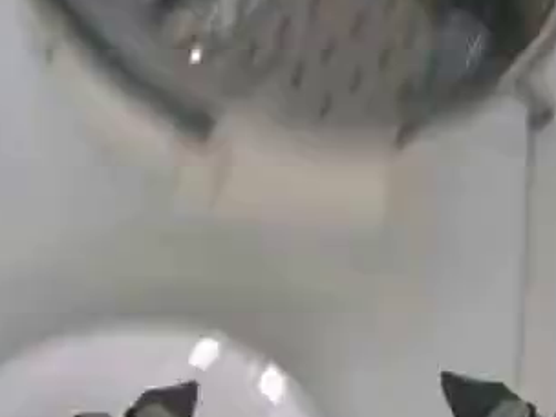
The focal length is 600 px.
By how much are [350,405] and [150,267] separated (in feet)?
0.627

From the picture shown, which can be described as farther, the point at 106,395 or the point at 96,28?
the point at 106,395

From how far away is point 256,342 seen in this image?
1.461 feet

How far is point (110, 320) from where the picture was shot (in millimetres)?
411

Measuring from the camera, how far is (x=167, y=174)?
1.440 feet

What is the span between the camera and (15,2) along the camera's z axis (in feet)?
1.378

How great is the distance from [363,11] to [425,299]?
26.2 centimetres

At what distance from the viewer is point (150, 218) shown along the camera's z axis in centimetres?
43.1

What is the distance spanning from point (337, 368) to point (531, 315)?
0.189m

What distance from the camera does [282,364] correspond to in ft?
1.475

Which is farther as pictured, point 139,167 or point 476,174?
point 476,174

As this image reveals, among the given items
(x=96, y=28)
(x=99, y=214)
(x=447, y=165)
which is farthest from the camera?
(x=447, y=165)

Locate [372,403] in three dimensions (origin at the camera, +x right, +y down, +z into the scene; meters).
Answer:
(0.077, 0.158, 0.474)

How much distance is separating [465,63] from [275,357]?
247 millimetres

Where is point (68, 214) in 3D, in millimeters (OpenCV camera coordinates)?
(-143, 5, 413)

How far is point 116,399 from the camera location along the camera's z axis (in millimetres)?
396

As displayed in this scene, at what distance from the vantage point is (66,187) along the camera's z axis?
414 mm

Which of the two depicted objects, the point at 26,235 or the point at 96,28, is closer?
the point at 96,28

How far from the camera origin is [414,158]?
516mm

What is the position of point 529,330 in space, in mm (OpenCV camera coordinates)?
(224, 108, 517)

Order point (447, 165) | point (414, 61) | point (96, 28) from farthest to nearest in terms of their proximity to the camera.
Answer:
point (447, 165)
point (414, 61)
point (96, 28)

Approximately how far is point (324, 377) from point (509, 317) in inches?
7.51

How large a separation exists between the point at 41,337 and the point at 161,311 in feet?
0.266
